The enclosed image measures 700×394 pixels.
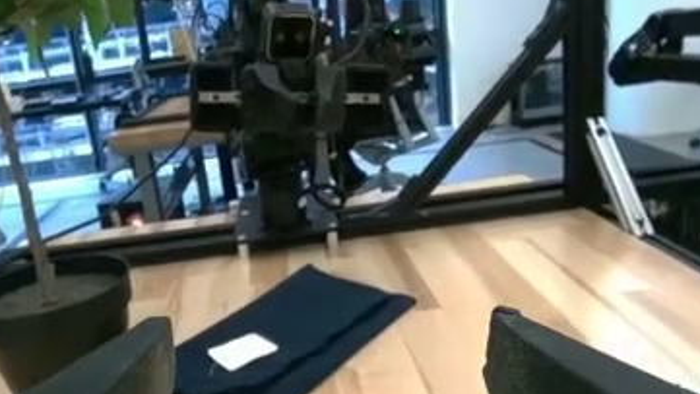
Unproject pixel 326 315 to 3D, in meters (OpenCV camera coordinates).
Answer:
(-0.022, 0.105, 0.551)

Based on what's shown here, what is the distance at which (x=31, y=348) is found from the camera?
1.285ft

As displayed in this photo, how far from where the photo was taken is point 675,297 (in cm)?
55.7

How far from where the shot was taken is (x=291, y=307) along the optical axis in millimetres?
572

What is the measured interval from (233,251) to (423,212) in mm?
240

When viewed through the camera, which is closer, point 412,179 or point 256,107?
point 256,107

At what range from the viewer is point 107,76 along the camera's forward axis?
12.665 feet

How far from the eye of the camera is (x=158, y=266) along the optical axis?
0.739m

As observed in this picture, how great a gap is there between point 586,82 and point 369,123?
0.304 metres

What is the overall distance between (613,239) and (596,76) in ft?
0.651

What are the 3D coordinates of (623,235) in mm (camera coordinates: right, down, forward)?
(288, 43, 711)

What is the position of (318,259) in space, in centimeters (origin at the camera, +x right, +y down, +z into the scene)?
(-3.7, 7.1, 71.6)

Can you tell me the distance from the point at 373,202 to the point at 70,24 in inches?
19.14

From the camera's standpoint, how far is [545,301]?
567mm

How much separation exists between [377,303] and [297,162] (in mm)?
241

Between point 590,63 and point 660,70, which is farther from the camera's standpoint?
point 660,70

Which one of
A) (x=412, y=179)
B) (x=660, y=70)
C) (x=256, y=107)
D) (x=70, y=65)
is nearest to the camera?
(x=256, y=107)

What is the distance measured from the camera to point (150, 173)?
215.9cm

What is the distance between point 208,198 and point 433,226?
8.360 feet

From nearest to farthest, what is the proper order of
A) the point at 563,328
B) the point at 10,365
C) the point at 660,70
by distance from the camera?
the point at 10,365 < the point at 563,328 < the point at 660,70

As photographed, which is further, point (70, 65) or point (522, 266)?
point (70, 65)

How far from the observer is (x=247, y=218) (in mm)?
803

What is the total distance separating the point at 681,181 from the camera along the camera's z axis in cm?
81.6
